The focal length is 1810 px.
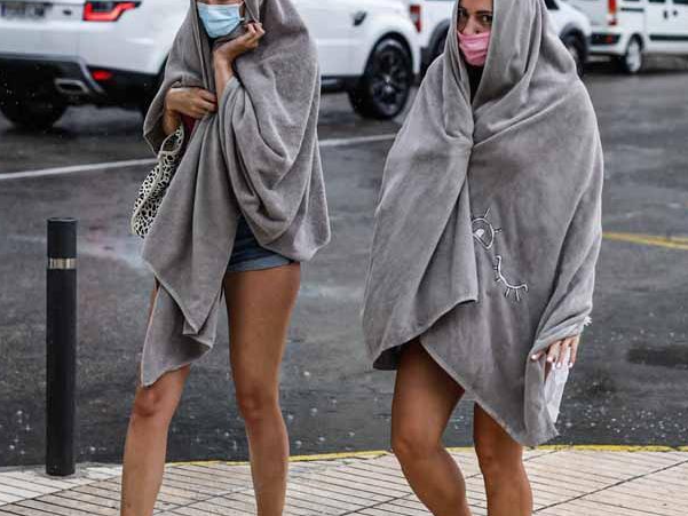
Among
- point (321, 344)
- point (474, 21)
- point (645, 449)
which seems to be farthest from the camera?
point (321, 344)

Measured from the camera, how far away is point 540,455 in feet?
21.5

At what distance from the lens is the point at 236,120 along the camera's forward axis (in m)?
4.66

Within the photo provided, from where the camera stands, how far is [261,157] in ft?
15.3

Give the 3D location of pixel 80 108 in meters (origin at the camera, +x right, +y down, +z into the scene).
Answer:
(-2.86, -1.63, 19.65)

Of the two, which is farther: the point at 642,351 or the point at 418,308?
the point at 642,351

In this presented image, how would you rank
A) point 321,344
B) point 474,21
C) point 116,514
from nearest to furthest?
point 474,21, point 116,514, point 321,344

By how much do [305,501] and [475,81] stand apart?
186 centimetres

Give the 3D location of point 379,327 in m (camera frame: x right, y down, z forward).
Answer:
(0.09, 0.17, 4.54)

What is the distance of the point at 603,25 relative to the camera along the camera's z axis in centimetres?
2663

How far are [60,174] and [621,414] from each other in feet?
24.6

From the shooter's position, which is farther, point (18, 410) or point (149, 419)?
point (18, 410)

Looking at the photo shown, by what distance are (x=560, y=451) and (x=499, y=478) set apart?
6.68 feet

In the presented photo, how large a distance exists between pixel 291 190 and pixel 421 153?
428mm

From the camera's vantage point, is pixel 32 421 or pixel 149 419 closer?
pixel 149 419

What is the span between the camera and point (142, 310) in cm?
915

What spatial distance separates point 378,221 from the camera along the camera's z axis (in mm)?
4542

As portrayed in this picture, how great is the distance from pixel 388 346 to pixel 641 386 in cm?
365

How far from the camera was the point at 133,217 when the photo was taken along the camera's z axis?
5.00m

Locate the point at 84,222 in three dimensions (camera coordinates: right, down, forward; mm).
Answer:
(-1691, -231, 11751)

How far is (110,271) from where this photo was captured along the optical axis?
10.1 meters

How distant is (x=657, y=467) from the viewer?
6.41 meters

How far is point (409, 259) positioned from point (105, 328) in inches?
175
